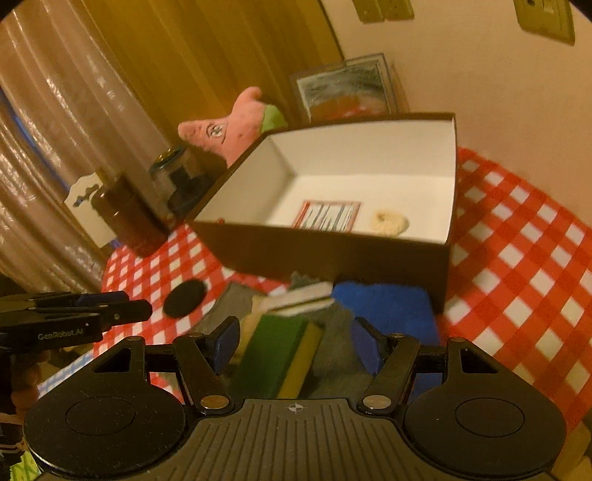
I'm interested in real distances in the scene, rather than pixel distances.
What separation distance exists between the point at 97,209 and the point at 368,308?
0.584 metres

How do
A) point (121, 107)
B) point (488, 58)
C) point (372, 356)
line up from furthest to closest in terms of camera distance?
point (121, 107), point (488, 58), point (372, 356)

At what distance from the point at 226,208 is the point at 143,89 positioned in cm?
38.8

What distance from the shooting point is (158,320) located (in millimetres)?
437

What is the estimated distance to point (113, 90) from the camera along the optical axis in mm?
969

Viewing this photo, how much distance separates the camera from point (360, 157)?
17.21 inches

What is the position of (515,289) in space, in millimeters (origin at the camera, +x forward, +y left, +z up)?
(239, -249, -37)

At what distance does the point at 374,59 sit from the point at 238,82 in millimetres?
315

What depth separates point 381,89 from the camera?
1.564ft

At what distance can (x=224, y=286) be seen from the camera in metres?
0.434

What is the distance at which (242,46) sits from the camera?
1.639 ft

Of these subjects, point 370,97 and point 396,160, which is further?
point 370,97

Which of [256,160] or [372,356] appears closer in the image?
[372,356]

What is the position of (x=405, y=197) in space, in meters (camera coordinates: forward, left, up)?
(0.394, -0.167, 0.089)

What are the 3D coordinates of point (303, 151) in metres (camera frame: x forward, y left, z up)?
(0.486, -0.014, 0.192)

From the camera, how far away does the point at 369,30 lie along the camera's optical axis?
434mm

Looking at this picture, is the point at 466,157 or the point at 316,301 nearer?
the point at 316,301

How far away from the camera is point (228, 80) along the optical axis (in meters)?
0.544

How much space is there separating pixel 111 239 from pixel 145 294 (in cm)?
110.6

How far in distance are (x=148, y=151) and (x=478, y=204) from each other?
1.484 m

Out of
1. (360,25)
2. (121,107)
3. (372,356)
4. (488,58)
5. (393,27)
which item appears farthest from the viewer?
(121,107)

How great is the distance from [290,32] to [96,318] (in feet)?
2.288

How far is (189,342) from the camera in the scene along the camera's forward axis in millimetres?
87
